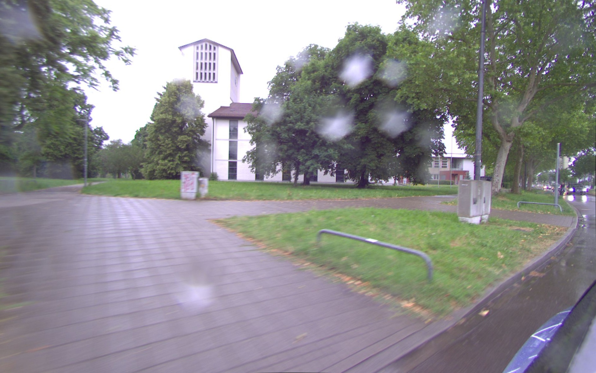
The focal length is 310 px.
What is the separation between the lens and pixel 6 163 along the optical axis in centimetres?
5068

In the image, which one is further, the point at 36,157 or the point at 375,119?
the point at 36,157

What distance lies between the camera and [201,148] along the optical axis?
164 feet

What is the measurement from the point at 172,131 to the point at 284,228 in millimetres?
44030

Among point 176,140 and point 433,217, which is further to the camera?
point 176,140

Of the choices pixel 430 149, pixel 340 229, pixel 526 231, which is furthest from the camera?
pixel 430 149

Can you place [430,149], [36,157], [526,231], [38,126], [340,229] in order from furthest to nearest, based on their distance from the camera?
[36,157]
[430,149]
[38,126]
[526,231]
[340,229]

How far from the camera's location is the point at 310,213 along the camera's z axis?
28.0 feet

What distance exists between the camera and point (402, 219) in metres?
8.53

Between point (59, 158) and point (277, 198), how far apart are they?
5464 centimetres

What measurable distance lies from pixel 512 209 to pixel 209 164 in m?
47.1

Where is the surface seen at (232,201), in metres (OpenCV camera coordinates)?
(-2.35, 0.68, 11.66)

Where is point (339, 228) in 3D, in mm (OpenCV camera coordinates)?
(1001, 976, 6848)

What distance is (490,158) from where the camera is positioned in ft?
167

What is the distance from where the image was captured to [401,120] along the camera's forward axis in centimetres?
2532

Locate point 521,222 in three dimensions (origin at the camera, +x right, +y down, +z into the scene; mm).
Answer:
(7364, 1241, 9990)

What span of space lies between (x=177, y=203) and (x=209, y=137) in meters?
45.8

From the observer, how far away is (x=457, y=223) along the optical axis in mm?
8850

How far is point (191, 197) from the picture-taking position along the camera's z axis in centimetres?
1259

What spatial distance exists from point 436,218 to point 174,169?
42320 millimetres

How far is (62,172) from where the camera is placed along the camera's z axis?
50783 mm

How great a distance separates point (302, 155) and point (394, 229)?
44.9ft

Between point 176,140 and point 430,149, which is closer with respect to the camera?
point 430,149
